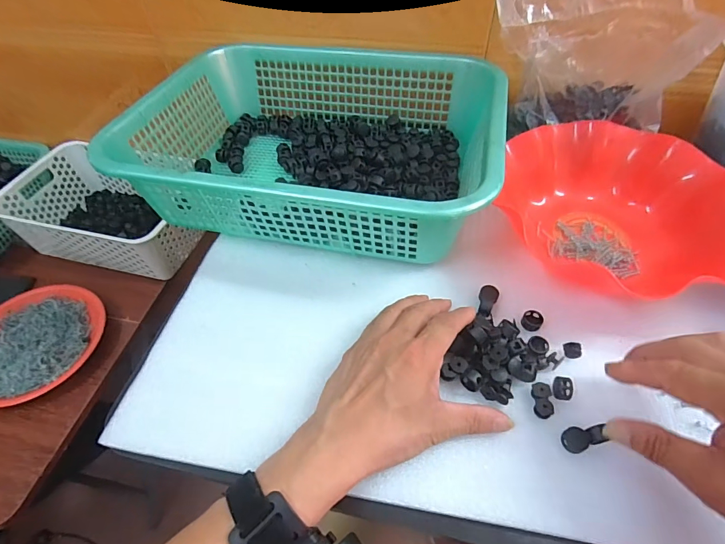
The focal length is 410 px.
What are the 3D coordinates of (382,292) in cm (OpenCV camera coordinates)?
(1.9, 2.0, 39.3)

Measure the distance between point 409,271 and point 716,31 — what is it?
32.8 centimetres

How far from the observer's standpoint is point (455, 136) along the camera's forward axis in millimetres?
533

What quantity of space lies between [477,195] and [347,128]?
0.958 feet

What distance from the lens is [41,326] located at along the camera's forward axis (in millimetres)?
614

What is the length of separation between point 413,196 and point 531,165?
0.135 metres

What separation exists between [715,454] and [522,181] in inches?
11.64

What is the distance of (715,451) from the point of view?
0.744 ft

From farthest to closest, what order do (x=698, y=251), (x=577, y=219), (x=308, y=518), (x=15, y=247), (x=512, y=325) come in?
(x=15, y=247), (x=577, y=219), (x=698, y=251), (x=512, y=325), (x=308, y=518)

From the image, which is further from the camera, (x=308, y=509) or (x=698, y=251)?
(x=698, y=251)

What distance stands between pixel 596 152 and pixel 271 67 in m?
0.427

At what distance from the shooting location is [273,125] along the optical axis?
0.575 m

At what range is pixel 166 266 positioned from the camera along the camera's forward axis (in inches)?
26.38

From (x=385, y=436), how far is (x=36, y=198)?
0.809 m

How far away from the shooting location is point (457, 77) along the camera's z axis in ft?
1.648

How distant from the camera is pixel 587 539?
269 millimetres

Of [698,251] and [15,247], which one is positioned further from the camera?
[15,247]

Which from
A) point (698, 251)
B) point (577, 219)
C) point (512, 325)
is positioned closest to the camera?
point (512, 325)

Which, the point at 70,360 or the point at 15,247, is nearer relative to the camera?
the point at 70,360

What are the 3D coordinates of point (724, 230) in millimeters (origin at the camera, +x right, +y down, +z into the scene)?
(329, -38, 372)

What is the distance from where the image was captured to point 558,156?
0.448m

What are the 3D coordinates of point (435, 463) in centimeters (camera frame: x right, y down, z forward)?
(5.2, 13.7, 29.4)

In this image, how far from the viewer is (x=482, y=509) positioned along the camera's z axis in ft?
0.901
